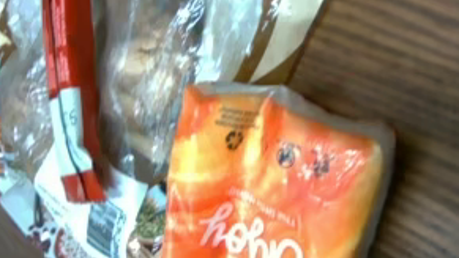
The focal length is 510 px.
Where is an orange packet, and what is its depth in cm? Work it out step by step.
Position in the image: (279, 167)
Edge pixels: (168, 219), (366, 248)
Apparent size = sqrt((366 - 168)**2 + (248 - 219)**2) = 200 px
True size ~ 4.6 cm
Depth = focal length * true size / apparent size = 510 * 4.6 / 200 = 11.7 cm
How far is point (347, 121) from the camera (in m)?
0.12
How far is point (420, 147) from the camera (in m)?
0.12
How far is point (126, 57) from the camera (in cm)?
14.6
